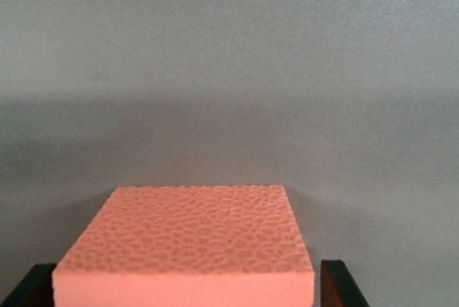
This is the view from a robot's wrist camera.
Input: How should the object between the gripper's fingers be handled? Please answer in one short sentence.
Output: It should be held by its opposite sides with gentle, even pressure, in case it is soft.
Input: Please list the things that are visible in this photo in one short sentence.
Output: The photo shows a block with a textured top, two dark gripper fingertips and a plain surface behind them.
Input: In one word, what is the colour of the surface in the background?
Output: Grey.
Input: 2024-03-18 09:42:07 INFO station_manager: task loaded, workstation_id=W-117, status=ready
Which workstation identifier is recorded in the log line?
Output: The identifier is W-117.
